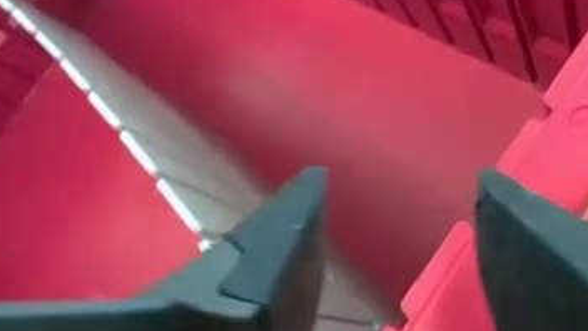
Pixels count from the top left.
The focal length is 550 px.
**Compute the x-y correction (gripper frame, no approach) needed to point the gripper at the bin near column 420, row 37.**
Right by 2.6 cm, down by 2.3 cm

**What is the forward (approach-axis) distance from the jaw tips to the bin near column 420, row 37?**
22.5 cm

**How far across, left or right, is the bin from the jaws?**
Right by 2.6 cm

